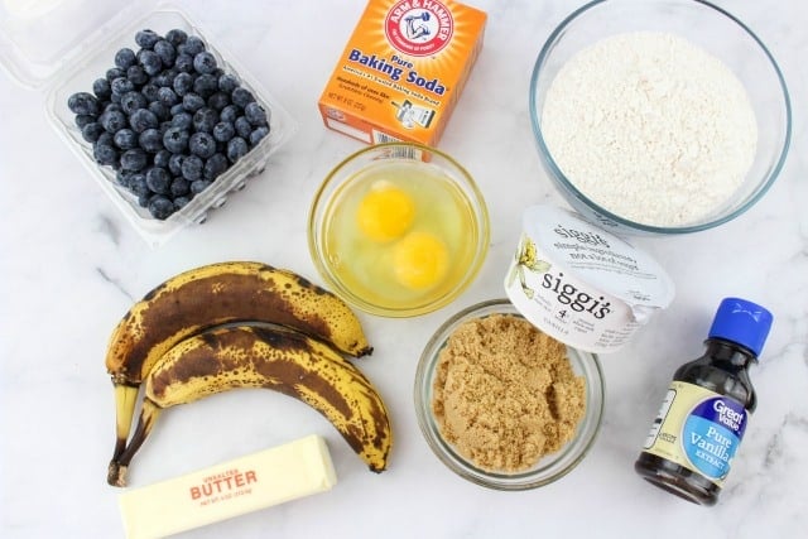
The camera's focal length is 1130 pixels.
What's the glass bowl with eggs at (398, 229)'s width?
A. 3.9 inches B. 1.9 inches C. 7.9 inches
A
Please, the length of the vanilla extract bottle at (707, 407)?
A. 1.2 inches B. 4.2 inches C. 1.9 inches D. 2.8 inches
B
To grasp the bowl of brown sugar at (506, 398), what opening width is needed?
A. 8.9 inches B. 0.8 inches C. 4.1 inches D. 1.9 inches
C
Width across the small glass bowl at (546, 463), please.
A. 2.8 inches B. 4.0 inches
B
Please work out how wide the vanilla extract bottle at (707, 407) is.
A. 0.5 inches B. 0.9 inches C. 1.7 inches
C
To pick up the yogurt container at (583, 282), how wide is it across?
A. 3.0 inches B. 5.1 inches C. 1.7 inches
A
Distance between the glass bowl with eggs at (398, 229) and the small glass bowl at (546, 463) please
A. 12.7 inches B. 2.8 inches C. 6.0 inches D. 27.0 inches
C
